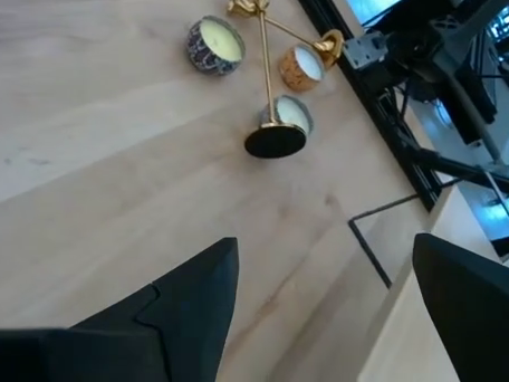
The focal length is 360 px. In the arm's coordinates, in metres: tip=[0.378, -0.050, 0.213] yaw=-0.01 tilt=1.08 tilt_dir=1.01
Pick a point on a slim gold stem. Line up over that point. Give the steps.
Slim gold stem: at (261, 15)
Going straight down, the gripper lands at: (85, 321)
Offset right in the image ≈ 0.104 m
Offset up in the image ≈ 0.385 m
Image right, in the arm's axes = (cos(yaw), sin(yaw)) = (cos(-0.01), sin(-0.01)) = (1.000, -0.010)
Image up, in the arm's axes = (-sin(yaw), cos(yaw)) = (0.010, 1.000)
Move = offset right × image right + offset up × image up = 0.104 × (1.000, -0.010) + 0.385 × (0.010, 1.000) = (0.108, 0.384) m
New position = tip + move = (0.378, -0.050) + (0.108, 0.384) = (0.486, 0.334) m
Distance to move = √(0.108² + 0.384²) = 0.399 m
Already lined up (within 0.02 m)? 0.399 ≥ 0.02, so no
